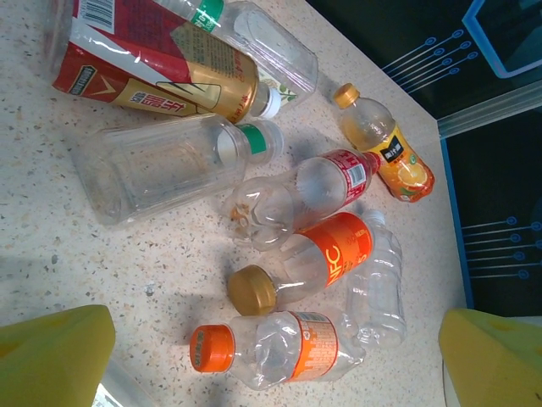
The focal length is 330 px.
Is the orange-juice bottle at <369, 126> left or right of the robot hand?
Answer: right
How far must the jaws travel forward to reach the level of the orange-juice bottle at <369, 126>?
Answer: 36.7 cm
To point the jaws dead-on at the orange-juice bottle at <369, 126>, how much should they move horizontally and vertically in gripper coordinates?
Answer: 12.2 cm right, 3.5 cm down
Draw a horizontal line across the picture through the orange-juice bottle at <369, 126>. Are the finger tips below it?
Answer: yes
